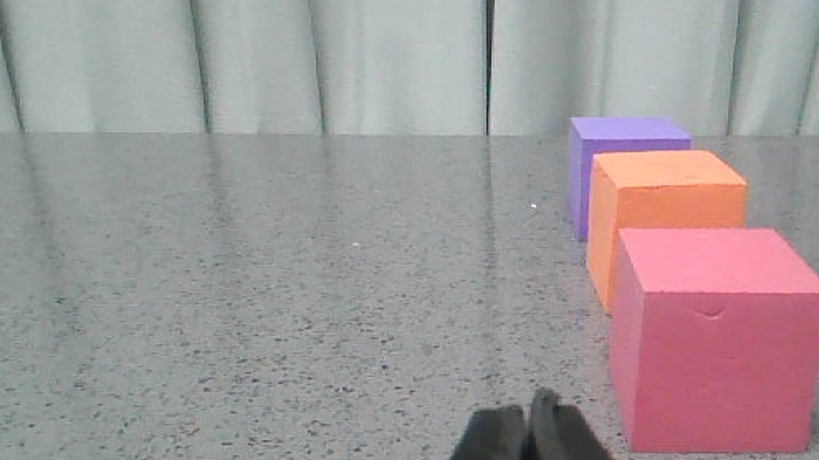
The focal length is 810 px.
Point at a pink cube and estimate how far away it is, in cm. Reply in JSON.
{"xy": [723, 310], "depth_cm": 25.4}
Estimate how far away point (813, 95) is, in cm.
72.0
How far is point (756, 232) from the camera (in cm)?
30.3
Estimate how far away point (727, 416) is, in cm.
26.9
